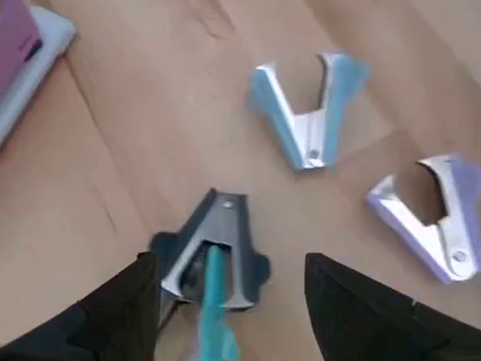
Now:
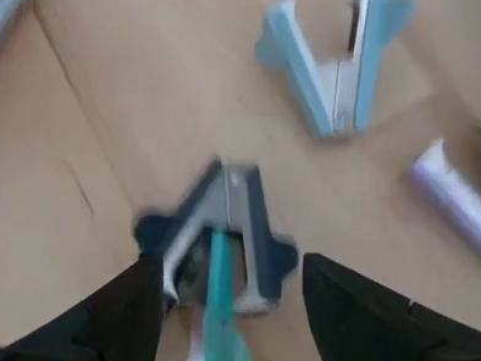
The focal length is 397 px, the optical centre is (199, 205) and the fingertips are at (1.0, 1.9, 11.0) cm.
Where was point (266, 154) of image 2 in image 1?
[253, 183]
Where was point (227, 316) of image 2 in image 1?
[218, 310]
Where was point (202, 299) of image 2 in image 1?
[199, 297]
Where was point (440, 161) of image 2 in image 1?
[388, 193]
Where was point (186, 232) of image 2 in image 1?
[189, 246]
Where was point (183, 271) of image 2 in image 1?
[186, 277]
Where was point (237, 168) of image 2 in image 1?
[230, 194]
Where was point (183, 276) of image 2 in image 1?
[186, 281]
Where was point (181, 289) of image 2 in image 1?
[185, 290]
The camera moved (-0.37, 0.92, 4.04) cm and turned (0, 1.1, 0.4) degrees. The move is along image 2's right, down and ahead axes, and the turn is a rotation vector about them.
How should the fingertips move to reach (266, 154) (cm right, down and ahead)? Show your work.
Match in image 1: (253, 183)
Lens distortion: small
With the camera's turn undone = (253, 183) rotated by (0, -1.1, -0.4) degrees = (245, 183)
Shift in y = 183 - 154 = 29 px
Pixels from centre = 183 - 205 = -22 px
Depth = (focal length * move down - pixels from centre * move ahead) / shift = (397 * 0.92 - (-22) * 4.04) / 29 = (365.24 - (-88.88)) / 29 = 454.12 / 29 = 15.7 cm
Right of the camera = (x - centre x) * depth / focal length = (266 - 199) * 15.7 / 397 = 2.6 cm
Down from the camera = (y - centre y) * depth / focal length = (154 - 205) * 15.7 / 397 = -2.0 cm
From the fingertips = (right, down, depth) - fingertips = (2.6, -2.0, 15.7) - (1.0, 1.9, 11.0) = (1.6, -3.9, 4.7) cm
Is that point where the fingertips would close? no
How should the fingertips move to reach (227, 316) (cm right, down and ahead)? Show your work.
Match in image 1: (218, 310)
Lens distortion: small
With the camera's turn undone = (218, 310) rotated by (0, -1.1, -0.4) degrees = (211, 310)
Shift in x = 211 - 227 = -16 px
Pixels from centre = 211 - 199 = 12 px
Depth = (focal length * move right - pixels from centre * move ahead) / shift = (397 * (-0.37) - 12 * 4.04) / (-16) = (-146.89 - 48.48) / (-16) = -195.37 / (-16) = 12.2 cm
Right of the camera = (x - centre x) * depth / focal length = (227 - 199) * 12.2 / 397 = 0.9 cm
Down from the camera = (y - centre y) * depth / focal length = (316 - 205) * 12.2 / 397 = 3.4 cm
From the fingertips = (right, down, depth) - fingertips = (0.9, 3.4, 12.2) - (1.0, 1.9, 11.0) = (-0.1, 1.5, 1.2) cm
Is that point where the fingertips would close? no
